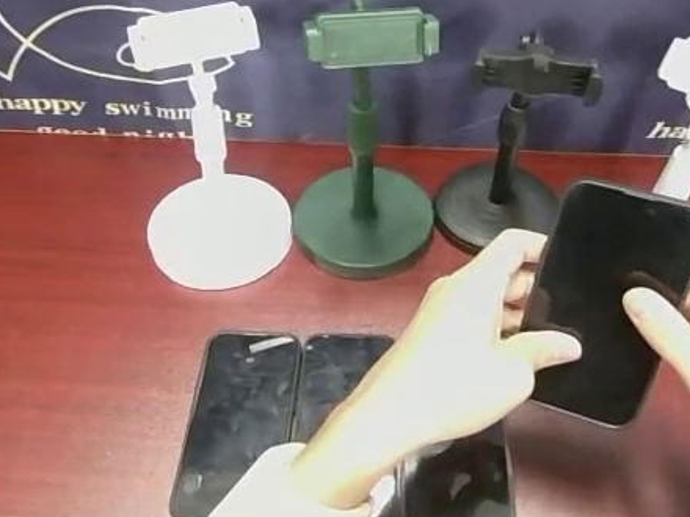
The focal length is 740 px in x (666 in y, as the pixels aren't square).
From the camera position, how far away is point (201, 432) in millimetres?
548

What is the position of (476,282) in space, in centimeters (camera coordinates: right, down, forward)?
(6.8, 1.3, 38.6)

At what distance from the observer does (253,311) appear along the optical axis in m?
0.612

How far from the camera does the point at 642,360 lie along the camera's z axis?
15.91 inches

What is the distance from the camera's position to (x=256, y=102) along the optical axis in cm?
66.7

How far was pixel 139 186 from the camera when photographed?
713 millimetres

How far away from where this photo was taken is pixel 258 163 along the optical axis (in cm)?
72.5

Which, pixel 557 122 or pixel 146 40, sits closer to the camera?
pixel 146 40

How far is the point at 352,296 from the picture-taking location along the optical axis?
62.1 centimetres

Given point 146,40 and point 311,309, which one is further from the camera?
point 311,309

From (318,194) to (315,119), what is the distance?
79 millimetres

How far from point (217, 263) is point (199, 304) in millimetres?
39

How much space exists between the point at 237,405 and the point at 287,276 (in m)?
0.129

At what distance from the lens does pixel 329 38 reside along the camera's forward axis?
412 millimetres

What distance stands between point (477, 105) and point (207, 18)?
11.88 inches

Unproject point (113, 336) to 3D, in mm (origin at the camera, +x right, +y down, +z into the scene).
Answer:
(-181, 66, 602)

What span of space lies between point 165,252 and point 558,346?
353mm

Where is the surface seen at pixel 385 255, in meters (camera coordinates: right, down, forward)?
(0.034, -0.004, 0.624)

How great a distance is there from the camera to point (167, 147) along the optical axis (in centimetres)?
75.4

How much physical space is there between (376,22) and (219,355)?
314mm
